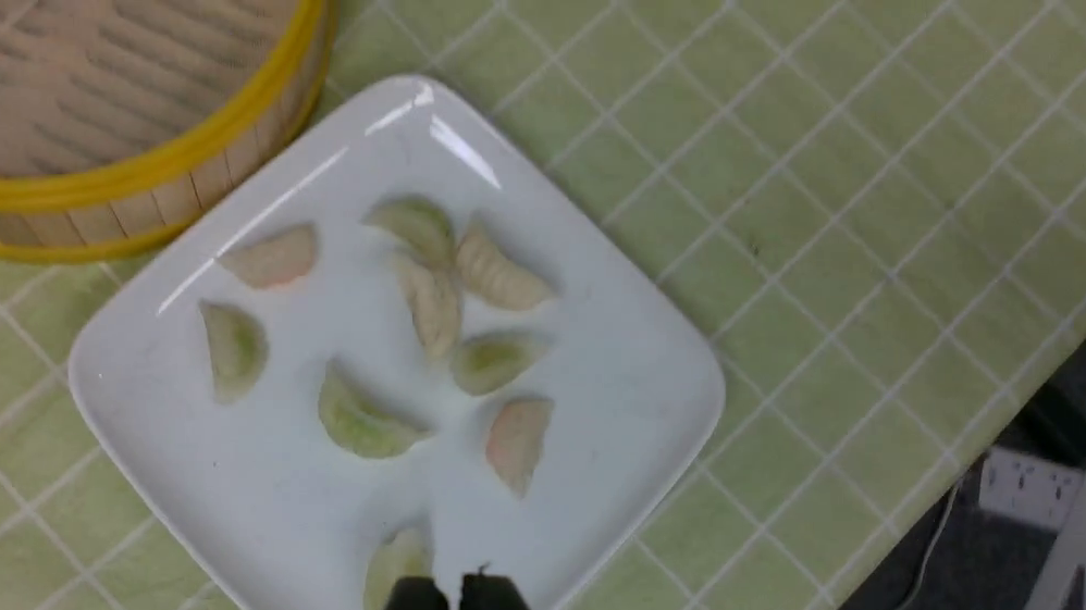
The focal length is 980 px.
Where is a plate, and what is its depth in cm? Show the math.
Pixel: (282, 509)
Endpoints: (218, 205), (580, 586)
Size in the image = √((580 − 218)² + (586 − 205)²) = 526 px
Real size ≈ 23.9 cm
Depth = focal length × real size ÷ size in the image = 980 × 23.9 ÷ 526 = 44.5 cm
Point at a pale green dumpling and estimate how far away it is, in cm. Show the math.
Pixel: (369, 433)
Endpoints: (320, 393), (402, 452)
Size in the image = √((402 − 320)² + (452 − 393)²) = 101 px
Real size ≈ 4.6 cm
Depth = focal length × real size ÷ size in the image = 980 × 4.6 ÷ 101 = 44.6 cm
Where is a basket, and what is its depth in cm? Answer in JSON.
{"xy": [94, 213], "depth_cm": 41.4}
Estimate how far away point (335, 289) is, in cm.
46.3
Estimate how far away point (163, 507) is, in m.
0.422
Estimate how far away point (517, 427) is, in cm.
45.2
